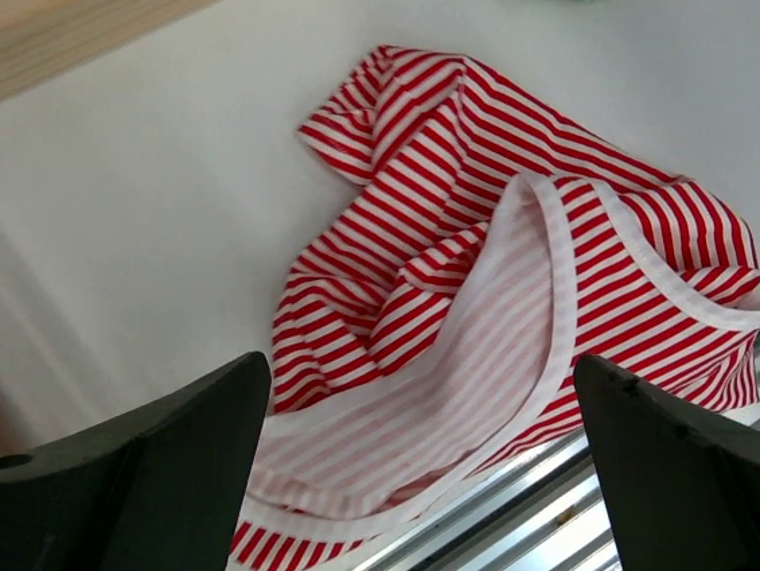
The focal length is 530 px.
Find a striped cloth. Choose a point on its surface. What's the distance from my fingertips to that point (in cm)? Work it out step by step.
Where the fingertips would meet: pixel (425, 370), depth ≈ 14.9 cm
Striped cloth: pixel (503, 247), depth ≈ 27.9 cm
Ahead = object depth − fingertip depth = 27.9 − 14.9 = 13.0 cm
Right of the fingertips ≈ 4.0 cm
Down from the fingertips ≈ -4.9 cm
Distance = √(ahead² + right² + down²) = √(13.0² + 4.0² + (-4.9)²) = 14.5 cm
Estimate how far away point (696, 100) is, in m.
0.35
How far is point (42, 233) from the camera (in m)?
0.30
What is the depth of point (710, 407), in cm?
33.4
